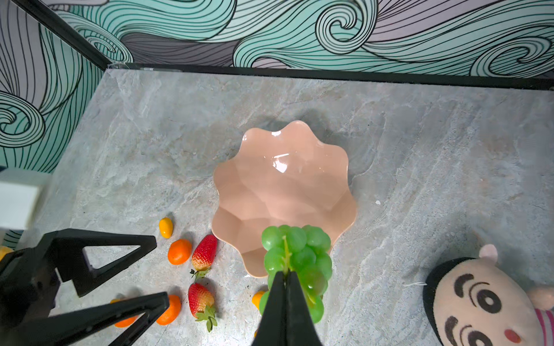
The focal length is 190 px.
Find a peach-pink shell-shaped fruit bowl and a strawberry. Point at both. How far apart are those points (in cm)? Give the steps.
Peach-pink shell-shaped fruit bowl: pixel (283, 182), depth: about 40.0 cm
Strawberry: pixel (200, 298), depth: about 33.5 cm
Difference across the image: about 23.4 cm
Depth difference = 40.0 - 33.5 = 6.5 cm
Straight-line distance = sqrt(difference across the image^2 + depth difference^2) = sqrt(23.4^2 + 6.5^2) = 24.3 cm
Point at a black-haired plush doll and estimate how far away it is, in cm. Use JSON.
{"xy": [479, 310], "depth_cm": 22.7}
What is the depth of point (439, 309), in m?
0.24
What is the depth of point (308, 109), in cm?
44.6
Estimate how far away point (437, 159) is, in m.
0.37
